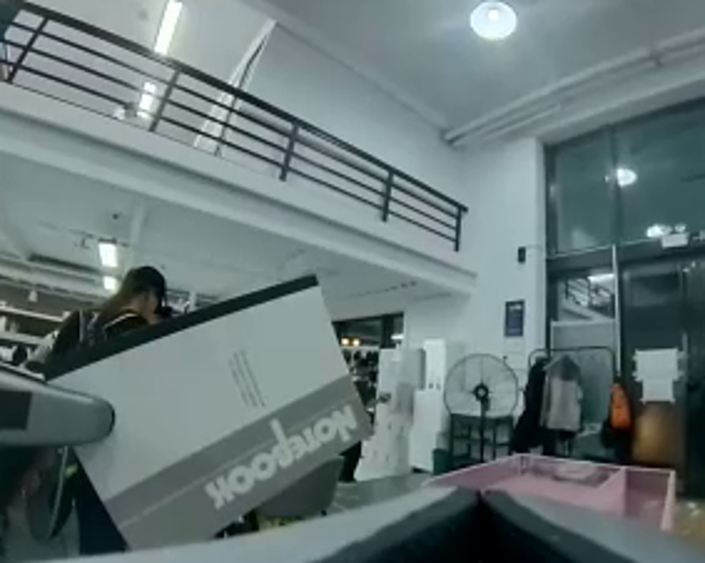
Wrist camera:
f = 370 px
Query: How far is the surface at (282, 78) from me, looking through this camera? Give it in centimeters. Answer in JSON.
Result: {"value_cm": 400.9}
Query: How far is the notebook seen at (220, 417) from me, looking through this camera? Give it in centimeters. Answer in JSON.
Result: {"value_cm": 24.2}
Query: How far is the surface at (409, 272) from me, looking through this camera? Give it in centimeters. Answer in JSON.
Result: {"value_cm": 437.3}
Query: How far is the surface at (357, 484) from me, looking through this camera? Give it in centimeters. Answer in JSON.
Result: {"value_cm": 405.2}
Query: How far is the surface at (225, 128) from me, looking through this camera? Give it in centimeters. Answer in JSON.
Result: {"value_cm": 372.8}
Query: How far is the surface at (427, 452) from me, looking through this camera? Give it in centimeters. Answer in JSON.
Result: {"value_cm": 426.5}
